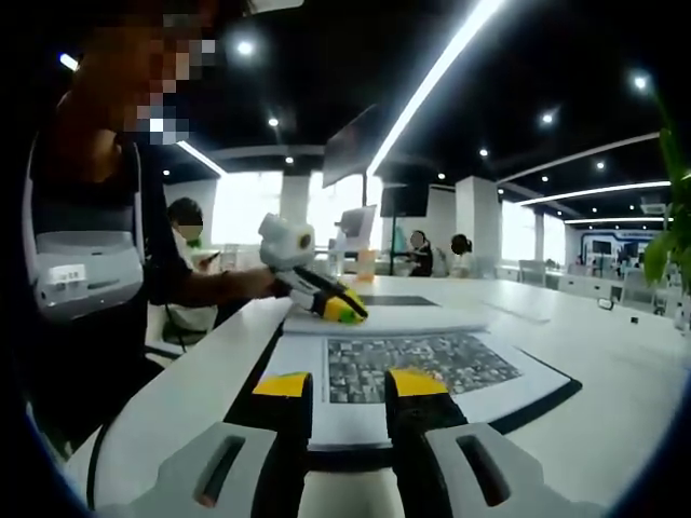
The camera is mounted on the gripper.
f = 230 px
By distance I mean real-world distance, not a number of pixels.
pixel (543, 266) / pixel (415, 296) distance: 2.68 m
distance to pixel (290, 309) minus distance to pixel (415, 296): -0.20 m
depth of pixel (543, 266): 2.07 m
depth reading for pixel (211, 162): 3.65 m
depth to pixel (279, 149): 3.85 m
